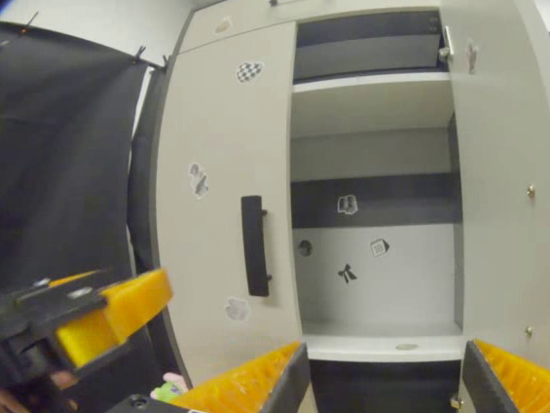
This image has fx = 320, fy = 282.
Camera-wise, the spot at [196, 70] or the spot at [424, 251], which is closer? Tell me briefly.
It looks like the spot at [196, 70] is nearer.
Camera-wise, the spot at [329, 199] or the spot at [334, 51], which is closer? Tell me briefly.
It looks like the spot at [334, 51] is nearer.
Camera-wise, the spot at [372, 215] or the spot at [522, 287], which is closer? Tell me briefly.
It looks like the spot at [522, 287] is nearer.
